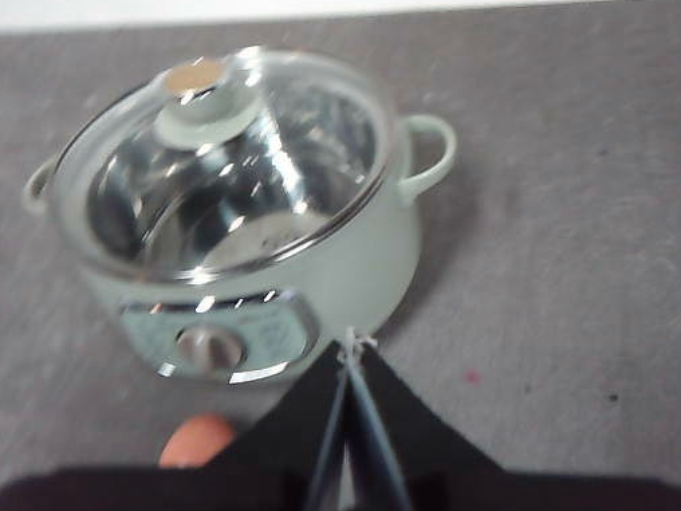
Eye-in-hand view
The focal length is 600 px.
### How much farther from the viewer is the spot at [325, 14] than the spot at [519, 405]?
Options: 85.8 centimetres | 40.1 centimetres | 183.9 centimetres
40.1 centimetres

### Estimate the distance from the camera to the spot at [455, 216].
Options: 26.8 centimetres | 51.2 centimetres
51.2 centimetres

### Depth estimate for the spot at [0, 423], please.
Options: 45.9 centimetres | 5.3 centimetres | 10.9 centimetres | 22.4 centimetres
45.9 centimetres

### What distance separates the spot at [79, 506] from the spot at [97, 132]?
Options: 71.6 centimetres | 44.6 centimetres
44.6 centimetres

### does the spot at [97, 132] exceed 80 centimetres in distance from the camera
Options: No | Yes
No

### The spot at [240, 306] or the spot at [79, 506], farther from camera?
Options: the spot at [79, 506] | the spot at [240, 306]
the spot at [240, 306]

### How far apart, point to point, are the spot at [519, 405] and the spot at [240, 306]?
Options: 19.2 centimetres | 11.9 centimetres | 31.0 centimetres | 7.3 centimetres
19.2 centimetres

